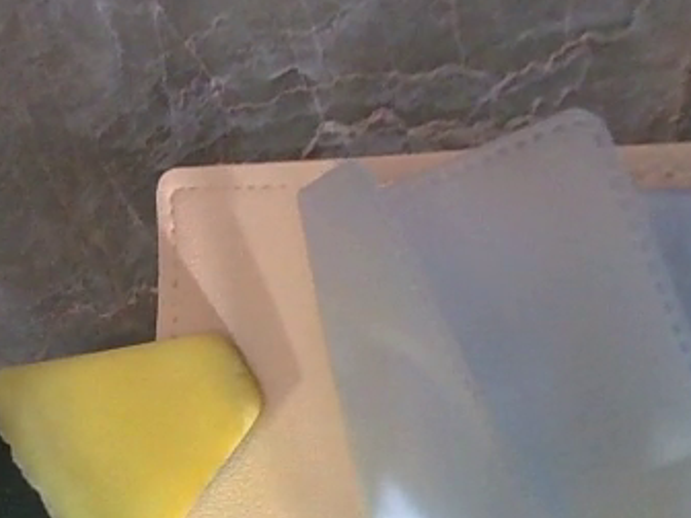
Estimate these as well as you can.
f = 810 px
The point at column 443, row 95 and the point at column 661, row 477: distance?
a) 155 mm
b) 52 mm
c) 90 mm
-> b
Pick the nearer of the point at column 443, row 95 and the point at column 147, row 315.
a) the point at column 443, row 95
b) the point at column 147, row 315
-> a
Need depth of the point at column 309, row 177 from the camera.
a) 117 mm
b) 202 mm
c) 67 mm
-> a
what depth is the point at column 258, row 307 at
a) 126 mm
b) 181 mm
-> a
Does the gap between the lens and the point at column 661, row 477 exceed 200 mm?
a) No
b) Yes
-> a
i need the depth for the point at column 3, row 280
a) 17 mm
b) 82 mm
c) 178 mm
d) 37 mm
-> c
